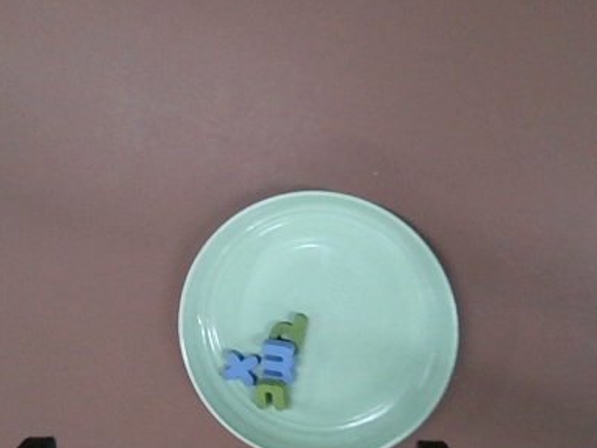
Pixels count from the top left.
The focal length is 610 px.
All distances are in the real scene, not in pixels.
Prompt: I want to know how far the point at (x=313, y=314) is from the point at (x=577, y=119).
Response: roughly 23.0 centimetres

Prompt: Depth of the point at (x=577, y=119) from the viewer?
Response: roughly 42.7 centimetres

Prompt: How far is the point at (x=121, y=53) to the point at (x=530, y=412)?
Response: roughly 40.6 centimetres

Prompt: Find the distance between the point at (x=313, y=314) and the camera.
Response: roughly 45.1 centimetres

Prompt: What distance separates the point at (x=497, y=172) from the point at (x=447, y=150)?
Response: roughly 3.8 centimetres

